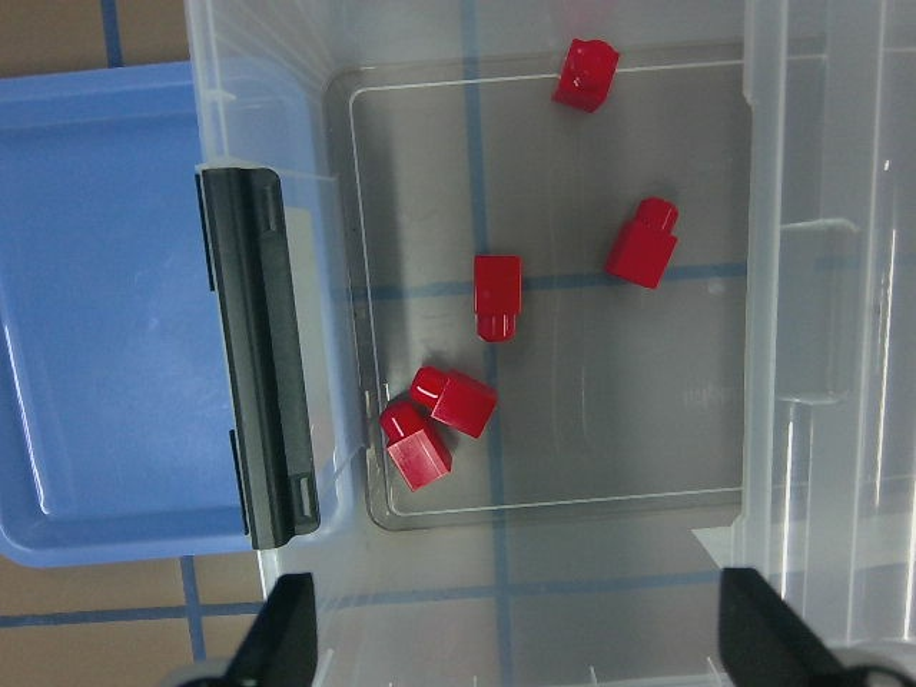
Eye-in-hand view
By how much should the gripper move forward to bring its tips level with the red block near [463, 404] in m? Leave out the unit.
0.280

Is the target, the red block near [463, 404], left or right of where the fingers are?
left

